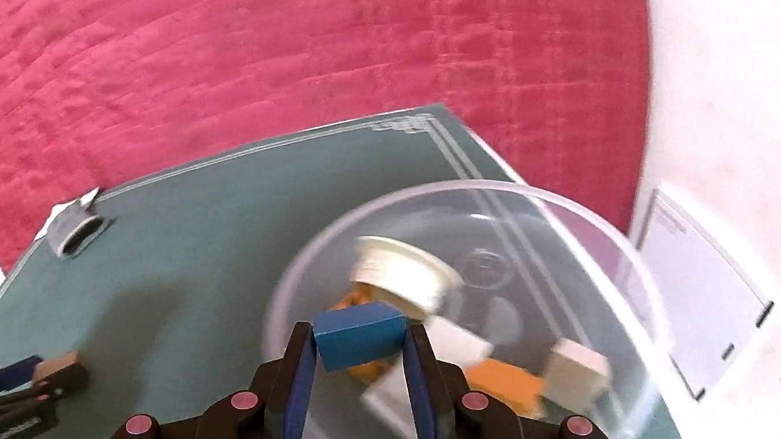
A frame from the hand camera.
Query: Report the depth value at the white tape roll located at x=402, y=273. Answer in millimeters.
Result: 179 millimeters
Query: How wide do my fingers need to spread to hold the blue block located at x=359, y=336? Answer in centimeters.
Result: 2.1 centimeters
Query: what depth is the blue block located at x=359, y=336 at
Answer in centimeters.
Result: 11.5 centimeters
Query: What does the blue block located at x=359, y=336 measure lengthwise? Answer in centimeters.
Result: 3.0 centimeters
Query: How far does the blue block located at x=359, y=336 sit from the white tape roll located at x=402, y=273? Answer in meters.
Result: 0.070 meters
